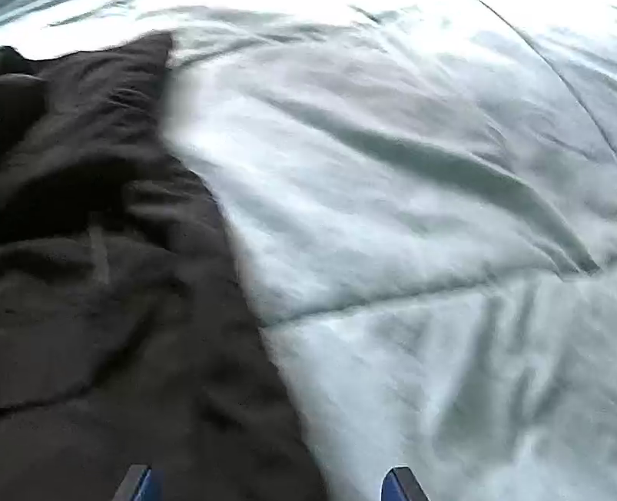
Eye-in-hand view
The camera depth at point 44,477 is 153 mm.
A string stretched from point 178,419 to point 230,247 would measure 94 mm.
Given point 113,241 and point 616,407, the farther one from the lens is point 113,241.
Relative to the camera, point 425,383 sits at a depth of 197 mm.
